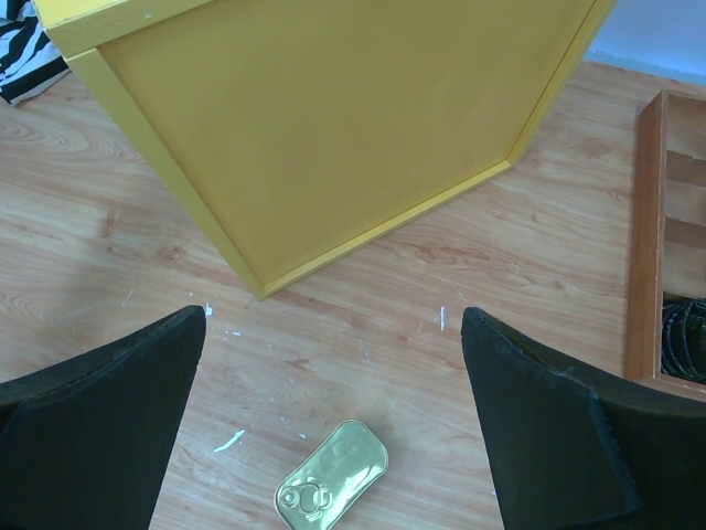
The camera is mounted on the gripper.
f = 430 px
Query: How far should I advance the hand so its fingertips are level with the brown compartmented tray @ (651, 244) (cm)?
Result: around 22.0 centimetres
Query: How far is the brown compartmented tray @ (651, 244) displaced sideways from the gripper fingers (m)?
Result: right: 0.322 metres
